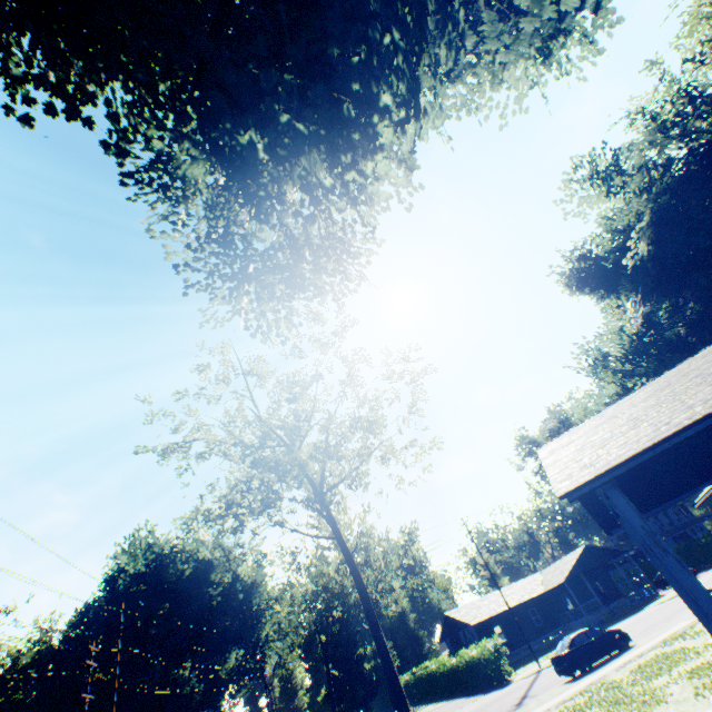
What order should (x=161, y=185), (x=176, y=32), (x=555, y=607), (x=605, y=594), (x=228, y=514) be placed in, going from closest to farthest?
(x=176, y=32), (x=161, y=185), (x=228, y=514), (x=555, y=607), (x=605, y=594)

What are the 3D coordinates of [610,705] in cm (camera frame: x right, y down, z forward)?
(950, 1308, 1330)

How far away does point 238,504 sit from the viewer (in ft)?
68.6

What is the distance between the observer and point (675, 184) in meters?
19.7

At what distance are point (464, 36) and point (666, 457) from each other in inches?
548

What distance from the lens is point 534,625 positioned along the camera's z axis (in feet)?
132

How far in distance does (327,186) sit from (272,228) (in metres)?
7.06

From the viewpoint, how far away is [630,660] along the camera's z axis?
1784 centimetres

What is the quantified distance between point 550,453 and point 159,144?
1817 centimetres

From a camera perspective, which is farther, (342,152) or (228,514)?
(228,514)

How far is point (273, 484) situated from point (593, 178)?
83.2 ft

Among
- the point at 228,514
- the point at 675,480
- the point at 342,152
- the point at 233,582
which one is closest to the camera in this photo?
the point at 675,480

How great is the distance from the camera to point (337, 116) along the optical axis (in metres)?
15.8

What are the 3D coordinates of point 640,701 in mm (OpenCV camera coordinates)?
(9756, 11856, 12219)

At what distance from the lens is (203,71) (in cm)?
1124

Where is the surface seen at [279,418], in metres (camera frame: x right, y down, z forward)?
(-3.99, 3.29, 18.64)

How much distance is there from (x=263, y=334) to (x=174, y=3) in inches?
433

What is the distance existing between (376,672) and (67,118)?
228 ft

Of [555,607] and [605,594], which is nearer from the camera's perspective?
[555,607]

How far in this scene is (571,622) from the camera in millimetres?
39000

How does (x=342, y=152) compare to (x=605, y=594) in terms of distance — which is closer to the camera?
(x=342, y=152)

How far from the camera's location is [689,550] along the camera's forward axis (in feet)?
148

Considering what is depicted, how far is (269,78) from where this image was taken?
442 inches
